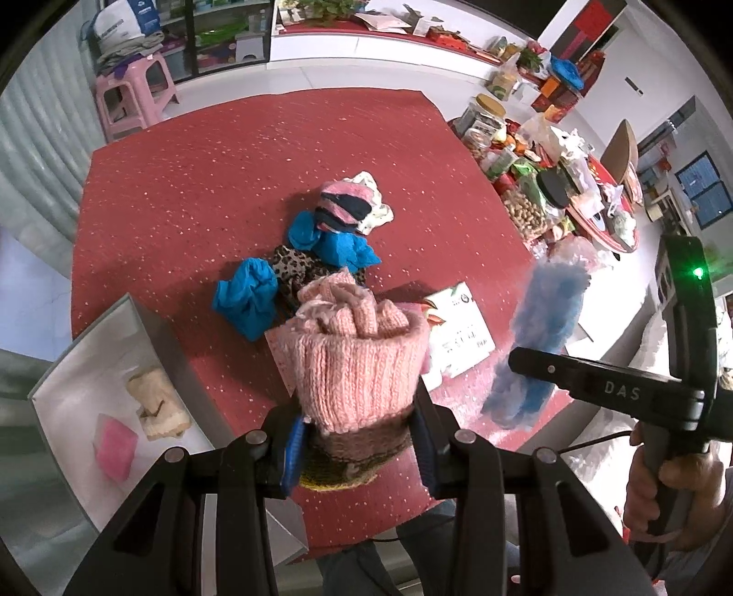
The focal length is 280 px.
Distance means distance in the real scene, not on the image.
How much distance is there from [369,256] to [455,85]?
89.76 inches

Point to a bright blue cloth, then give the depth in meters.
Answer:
[248,298], 0.272 meters

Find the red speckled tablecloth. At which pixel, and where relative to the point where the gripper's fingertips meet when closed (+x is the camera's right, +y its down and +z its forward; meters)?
(206, 184), offset (-0.227, -0.226, 0.211)

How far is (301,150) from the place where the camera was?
39.4 centimetres

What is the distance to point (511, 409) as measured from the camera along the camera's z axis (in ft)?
0.561

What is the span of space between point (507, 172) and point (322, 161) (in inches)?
24.78

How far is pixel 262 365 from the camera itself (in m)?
0.302

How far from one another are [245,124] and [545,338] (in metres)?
0.531

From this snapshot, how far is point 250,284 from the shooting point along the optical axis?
275 millimetres

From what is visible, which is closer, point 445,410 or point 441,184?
point 445,410

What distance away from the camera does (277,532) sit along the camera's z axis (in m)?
0.176

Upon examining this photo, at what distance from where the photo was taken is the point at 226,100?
1076mm

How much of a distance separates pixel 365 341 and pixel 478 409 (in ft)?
1.093

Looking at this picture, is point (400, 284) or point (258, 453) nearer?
point (258, 453)

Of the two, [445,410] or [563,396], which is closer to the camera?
[445,410]

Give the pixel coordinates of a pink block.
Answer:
[115,445]

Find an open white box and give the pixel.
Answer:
[83, 367]

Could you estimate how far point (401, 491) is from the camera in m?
0.295

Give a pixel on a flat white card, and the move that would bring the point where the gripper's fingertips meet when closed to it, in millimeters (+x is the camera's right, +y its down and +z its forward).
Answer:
(458,335), offset (108, -10, 163)

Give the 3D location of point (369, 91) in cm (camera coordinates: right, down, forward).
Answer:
(2.1, -48.9, 48.1)

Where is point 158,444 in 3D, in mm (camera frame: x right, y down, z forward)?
(-235, 155, 240)

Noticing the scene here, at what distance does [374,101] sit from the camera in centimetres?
47.2
